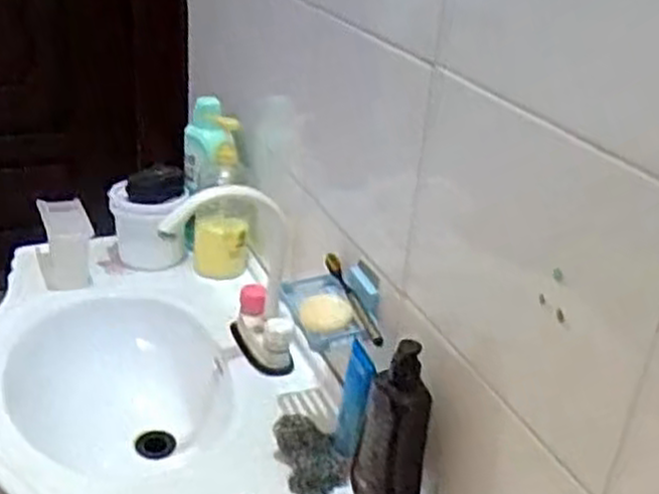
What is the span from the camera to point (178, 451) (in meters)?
1.159

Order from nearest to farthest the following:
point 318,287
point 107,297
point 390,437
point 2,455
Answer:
point 390,437
point 2,455
point 318,287
point 107,297

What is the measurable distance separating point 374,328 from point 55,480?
15.78 inches

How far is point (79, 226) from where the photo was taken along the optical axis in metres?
1.297

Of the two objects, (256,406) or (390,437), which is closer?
(390,437)

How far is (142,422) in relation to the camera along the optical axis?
46.28 inches

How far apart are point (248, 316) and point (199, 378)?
0.119 meters

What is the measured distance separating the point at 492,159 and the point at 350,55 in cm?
57.0

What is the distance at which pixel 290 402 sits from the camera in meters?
1.073

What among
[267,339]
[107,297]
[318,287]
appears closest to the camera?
[318,287]

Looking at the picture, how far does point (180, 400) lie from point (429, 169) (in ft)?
1.772

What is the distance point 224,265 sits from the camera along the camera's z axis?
1.390 meters

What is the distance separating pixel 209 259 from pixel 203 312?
166 mm

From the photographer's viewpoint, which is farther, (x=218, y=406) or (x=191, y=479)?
(x=218, y=406)

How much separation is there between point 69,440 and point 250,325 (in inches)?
12.47

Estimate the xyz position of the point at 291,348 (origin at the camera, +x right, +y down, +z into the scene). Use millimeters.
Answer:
(-53, 141, 1116)

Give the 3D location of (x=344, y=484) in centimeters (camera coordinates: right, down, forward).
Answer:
(1.7, 26.8, 90.8)

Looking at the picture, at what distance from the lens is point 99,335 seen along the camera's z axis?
1.210 m

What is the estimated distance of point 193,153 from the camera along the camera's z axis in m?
1.331

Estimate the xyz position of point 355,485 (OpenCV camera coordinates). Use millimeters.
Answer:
(27, 252, 852)

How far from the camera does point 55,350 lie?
1.201 meters

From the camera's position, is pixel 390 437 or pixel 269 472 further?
pixel 269 472

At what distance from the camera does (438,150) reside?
33.80 inches
